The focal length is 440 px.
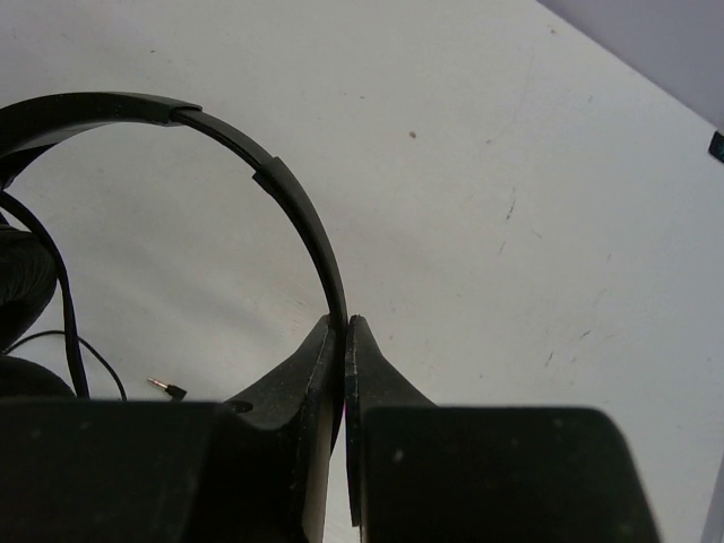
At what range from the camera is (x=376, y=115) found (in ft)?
1.270

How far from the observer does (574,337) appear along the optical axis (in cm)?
38.1

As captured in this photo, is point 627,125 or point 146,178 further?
point 627,125

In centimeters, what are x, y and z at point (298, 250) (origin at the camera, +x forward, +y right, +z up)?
(35.2, -5.1, 2.2)

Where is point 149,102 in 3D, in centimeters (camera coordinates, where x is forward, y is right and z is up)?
(11.2, -5.4, 4.5)

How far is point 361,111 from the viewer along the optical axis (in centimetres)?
38.5

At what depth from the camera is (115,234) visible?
0.329 meters

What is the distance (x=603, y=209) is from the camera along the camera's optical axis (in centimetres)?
41.1

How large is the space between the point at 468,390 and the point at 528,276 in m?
0.113

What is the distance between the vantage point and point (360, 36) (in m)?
0.399

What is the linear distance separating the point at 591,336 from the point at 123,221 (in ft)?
1.295

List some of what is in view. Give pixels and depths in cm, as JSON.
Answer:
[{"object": "headphones", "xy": [289, 198], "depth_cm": 12.0}]

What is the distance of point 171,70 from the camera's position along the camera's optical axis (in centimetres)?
36.1

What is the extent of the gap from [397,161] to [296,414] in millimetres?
338

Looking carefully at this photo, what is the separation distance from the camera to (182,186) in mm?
345

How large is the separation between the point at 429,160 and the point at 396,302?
0.131 meters

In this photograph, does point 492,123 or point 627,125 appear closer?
point 492,123

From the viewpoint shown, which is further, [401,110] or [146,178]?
[401,110]
